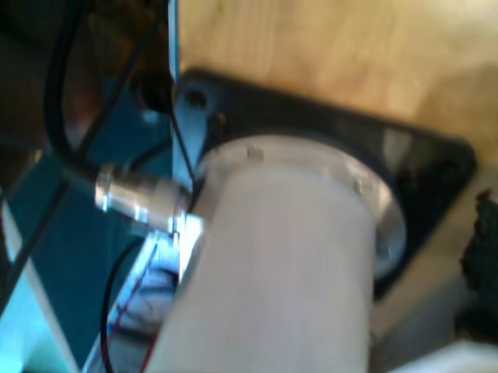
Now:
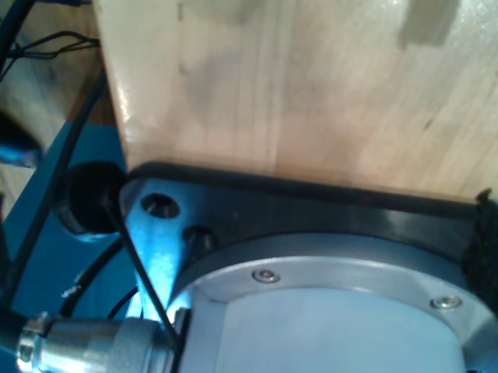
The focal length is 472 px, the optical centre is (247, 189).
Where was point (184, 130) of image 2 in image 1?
[216, 49]
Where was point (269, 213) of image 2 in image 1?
[261, 109]
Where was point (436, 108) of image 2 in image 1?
[359, 49]
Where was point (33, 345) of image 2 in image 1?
[106, 179]
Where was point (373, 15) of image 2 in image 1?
out of view
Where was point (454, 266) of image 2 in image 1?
[367, 155]
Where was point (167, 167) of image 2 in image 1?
[203, 73]
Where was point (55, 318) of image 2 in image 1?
[121, 165]
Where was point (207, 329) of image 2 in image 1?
[213, 179]
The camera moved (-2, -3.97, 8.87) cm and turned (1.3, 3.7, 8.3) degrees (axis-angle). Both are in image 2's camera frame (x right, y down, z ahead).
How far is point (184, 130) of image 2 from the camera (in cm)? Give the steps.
Same point in image 1: (216, 49)
Lens distortion: small
Without the rotation = (216, 49) rotated by (-1.3, -3.7, -8.3) degrees = (166, 68)
Disparity in y = 68 - 130 = -62 px
Pixels from centre = 68 - 189 = -121 px
Depth = (focal length × move down - pixels from centre × move ahead) / disparity = (472 × (-3.97) - (-121) × 8.87) / (-62) = (-1873.84 - (-1073.27)) / (-62) = -800.57 / (-62) = 12.9 cm
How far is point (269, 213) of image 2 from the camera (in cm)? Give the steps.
Same point in image 1: (261, 109)
Lens distortion: small
Without the rotation = (261, 109) rotated by (-1.3, -3.7, -8.3) degrees = (220, 121)
Disparity in y = 121 - 213 = -92 px
Pixels from centre = 121 - 189 = -68 px
Depth = (focal length × move down - pixels from centre × move ahead) / disparity = (472 × (-3.97) - (-68) × 8.87) / (-92) = (-1873.84 - (-603.16)) / (-92) = -1270.68 / (-92) = 13.8 cm
